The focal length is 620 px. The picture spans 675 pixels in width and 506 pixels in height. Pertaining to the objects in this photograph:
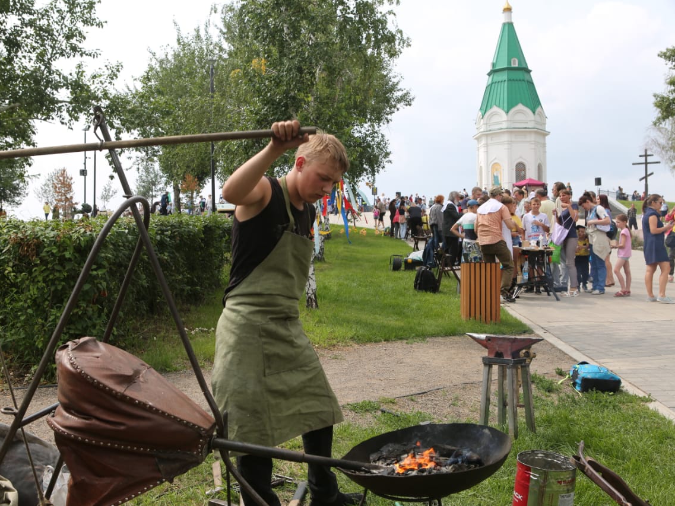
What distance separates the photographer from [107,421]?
203cm

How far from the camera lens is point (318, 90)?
12.9 meters

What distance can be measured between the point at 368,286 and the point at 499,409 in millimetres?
7916

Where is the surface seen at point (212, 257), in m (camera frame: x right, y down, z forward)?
(-2.05, 0.07, 10.18)

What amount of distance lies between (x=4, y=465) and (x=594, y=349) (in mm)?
6438

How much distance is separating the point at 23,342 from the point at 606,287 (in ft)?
38.9

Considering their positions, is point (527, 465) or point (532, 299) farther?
point (532, 299)

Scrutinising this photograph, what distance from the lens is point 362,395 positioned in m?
5.67

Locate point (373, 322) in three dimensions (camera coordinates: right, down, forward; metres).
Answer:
(0.51, 1.00, 8.98)

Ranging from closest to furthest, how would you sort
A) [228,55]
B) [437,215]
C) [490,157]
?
[437,215] → [228,55] → [490,157]

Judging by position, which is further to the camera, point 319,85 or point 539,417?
point 319,85

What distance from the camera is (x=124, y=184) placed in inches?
90.2

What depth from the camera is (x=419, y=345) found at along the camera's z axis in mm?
7895

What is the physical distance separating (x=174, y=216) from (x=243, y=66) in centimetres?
479

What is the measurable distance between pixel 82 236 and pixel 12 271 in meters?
0.76

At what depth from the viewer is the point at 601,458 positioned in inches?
159

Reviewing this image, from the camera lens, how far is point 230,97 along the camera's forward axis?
892 inches

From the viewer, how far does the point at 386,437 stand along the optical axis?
306cm

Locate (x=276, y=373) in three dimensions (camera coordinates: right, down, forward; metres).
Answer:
(-0.27, 0.54, 2.77)

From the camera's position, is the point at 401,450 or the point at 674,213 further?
the point at 674,213

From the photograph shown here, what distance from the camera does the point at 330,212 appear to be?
2681 centimetres

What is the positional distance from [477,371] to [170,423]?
5104 millimetres

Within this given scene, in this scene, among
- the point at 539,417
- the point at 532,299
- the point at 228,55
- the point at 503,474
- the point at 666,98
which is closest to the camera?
the point at 503,474
